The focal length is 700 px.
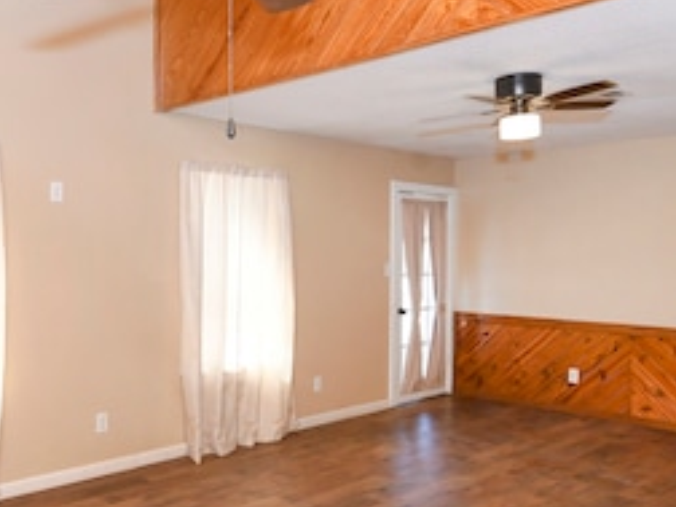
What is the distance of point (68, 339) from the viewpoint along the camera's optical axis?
4.06 meters

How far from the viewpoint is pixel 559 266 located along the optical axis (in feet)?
22.8

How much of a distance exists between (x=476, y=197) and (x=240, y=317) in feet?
10.7

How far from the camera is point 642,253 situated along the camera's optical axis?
6.55 meters

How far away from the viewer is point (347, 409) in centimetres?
618

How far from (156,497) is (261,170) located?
2.49 meters

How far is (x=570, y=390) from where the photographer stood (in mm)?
6844

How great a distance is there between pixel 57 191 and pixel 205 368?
1.64 metres

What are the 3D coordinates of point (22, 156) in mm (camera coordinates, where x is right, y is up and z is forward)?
(-1849, 566, 3810)

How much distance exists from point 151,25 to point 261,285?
6.56 ft

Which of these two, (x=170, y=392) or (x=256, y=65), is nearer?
(x=256, y=65)

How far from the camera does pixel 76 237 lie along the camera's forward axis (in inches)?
162

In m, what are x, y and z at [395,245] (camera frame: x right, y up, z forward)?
(0.44, 0.07, 6.68)

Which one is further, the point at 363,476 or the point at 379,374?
the point at 379,374

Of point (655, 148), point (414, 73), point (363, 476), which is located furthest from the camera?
point (655, 148)

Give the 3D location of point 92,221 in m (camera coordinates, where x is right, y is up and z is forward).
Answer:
(-1.56, 0.20, 4.19)

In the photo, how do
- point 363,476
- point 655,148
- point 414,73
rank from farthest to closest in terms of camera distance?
point 655,148
point 363,476
point 414,73

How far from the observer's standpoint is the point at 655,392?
253 inches

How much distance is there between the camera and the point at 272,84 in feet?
12.8

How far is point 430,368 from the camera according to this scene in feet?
23.7

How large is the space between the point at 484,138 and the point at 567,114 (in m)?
0.87

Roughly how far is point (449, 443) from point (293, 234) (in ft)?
6.39

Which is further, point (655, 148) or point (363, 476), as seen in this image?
point (655, 148)
